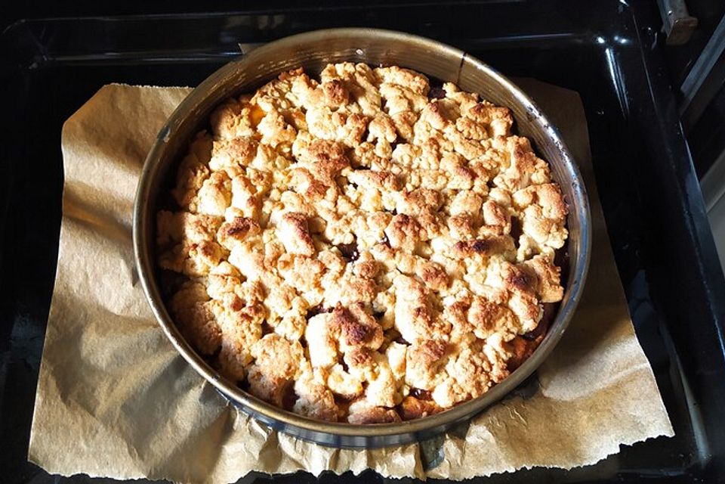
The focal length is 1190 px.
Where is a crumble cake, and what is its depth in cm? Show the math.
Pixel: (362, 244)
Edge pixels: (157, 229), (553, 256)
Size in the image = √((553 − 157)² + (256 − 229)²) = 397 px
Physical size ≈ 23.4 cm
Distance = focal length × physical size ÷ size in the image = 1190 × 23.4 ÷ 397 = 70.1 cm
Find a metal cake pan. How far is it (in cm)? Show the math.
Pixel: (314, 63)
Edge pixels: (163, 131), (582, 282)
Size in the image = √((582 − 163)² + (282 − 131)²) = 445 px
Physical size ≈ 27.2 cm
Distance = focal length × physical size ÷ size in the image = 1190 × 27.2 ÷ 445 = 72.7 cm
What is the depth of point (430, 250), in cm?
70.9
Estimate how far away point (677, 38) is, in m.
0.832
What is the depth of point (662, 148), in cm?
81.2
